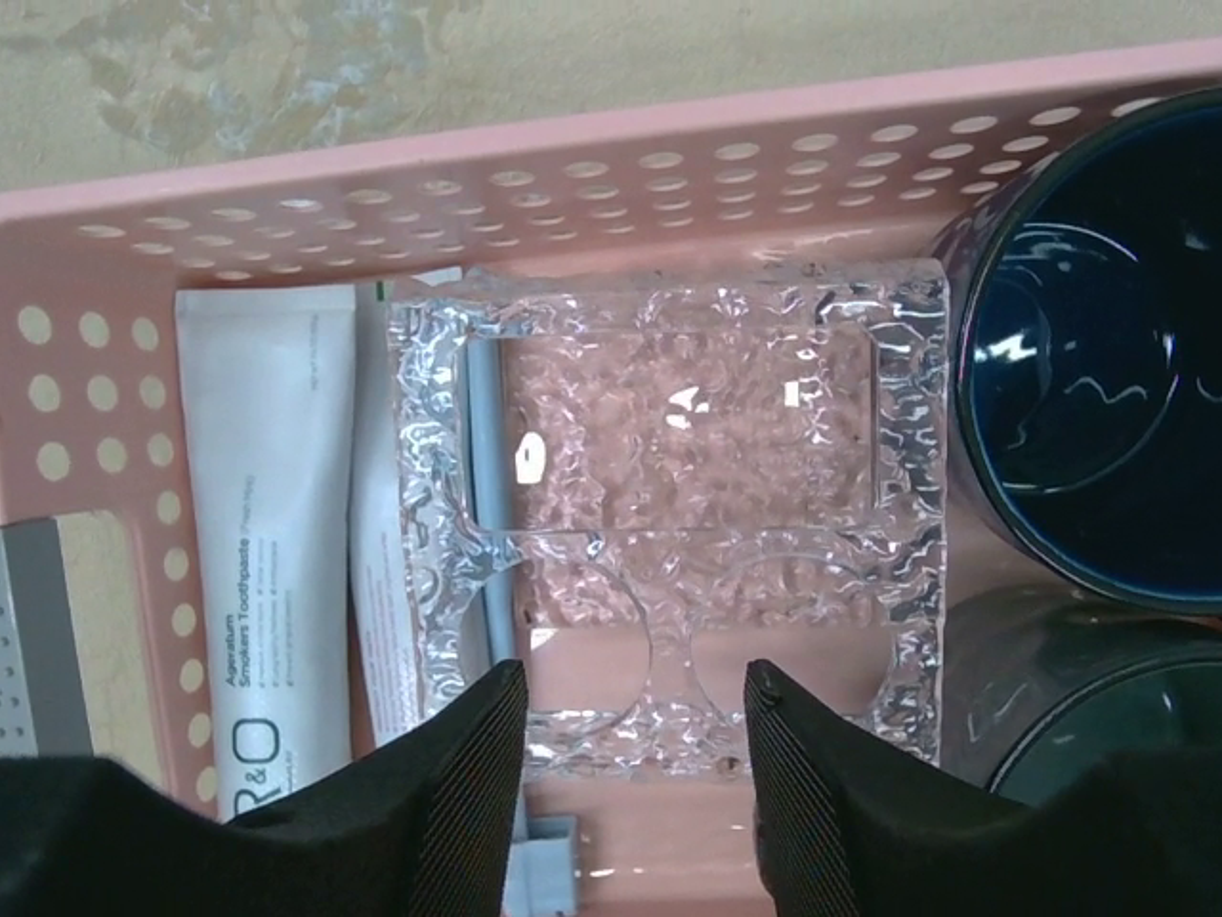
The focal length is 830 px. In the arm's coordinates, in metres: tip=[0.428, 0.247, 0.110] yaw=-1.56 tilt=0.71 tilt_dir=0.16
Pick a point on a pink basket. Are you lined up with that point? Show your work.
Pink basket: at (821, 170)
Where the gripper would land if lowered straight down: (679, 584)
Offset right in the image ≈ 0.036 m
Offset up in the image ≈ 0.100 m
Image right, in the arm's axes = (cos(yaw), sin(yaw)) = (cos(-1.56), sin(-1.56)) = (0.011, -1.000)
Image up, in the arm's axes = (-sin(yaw), cos(yaw)) = (1.000, 0.011)
Move = offset right * image right + offset up * image up = 0.036 * (0.011, -1.000) + 0.100 * (1.000, 0.011) = (0.100, -0.035) m
New position = tip + move = (0.428, 0.247) + (0.100, -0.035) = (0.528, 0.212) m
Length of the move = sqrt(0.100^2 + (-0.035)^2) = 0.106 m
Lined up (within 0.02 m)? 0.106 >= 0.02, so no
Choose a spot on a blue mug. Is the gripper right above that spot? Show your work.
Blue mug: at (1198, 268)
Where the gripper would land if lowered straight down: (679, 584)
Offset right in the image ≈ 0.123 m
Offset up in the image ≈ 0.081 m
Image right, in the arm's axes = (cos(yaw), sin(yaw)) = (cos(-1.56), sin(-1.56)) = (0.011, -1.000)
Image up, in the arm's axes = (-sin(yaw), cos(yaw)) = (1.000, 0.011)
Move = offset right * image right + offset up * image up = 0.123 * (0.011, -1.000) + 0.081 * (1.000, 0.011) = (0.082, -0.122) m
New position = tip + move = (0.428, 0.247) + (0.082, -0.122) = (0.510, 0.125) m
Length of the move = sqrt(0.082^2 + (-0.122)^2) = 0.147 m
Lined up (within 0.02 m)? 0.147 >= 0.02, so no
